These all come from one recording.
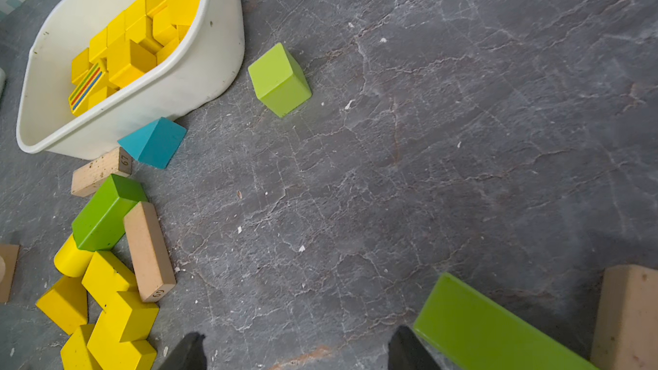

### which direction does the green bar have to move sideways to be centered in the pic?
Right

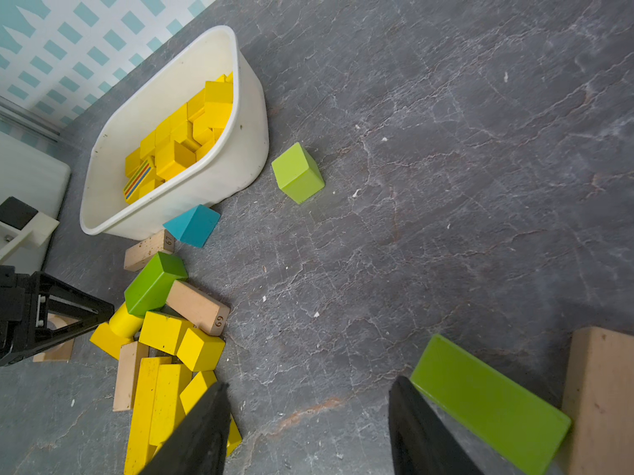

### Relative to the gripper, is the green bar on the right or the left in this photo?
Right

